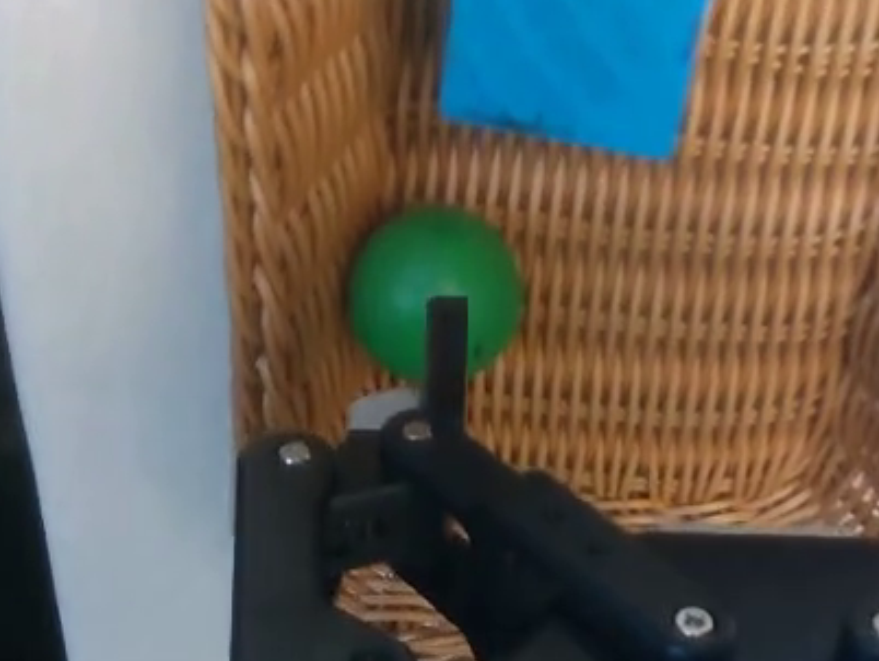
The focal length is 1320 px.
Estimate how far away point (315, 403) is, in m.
0.343
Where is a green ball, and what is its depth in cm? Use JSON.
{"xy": [434, 250], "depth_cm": 31.7}
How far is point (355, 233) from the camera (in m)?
0.332
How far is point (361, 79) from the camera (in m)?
0.309
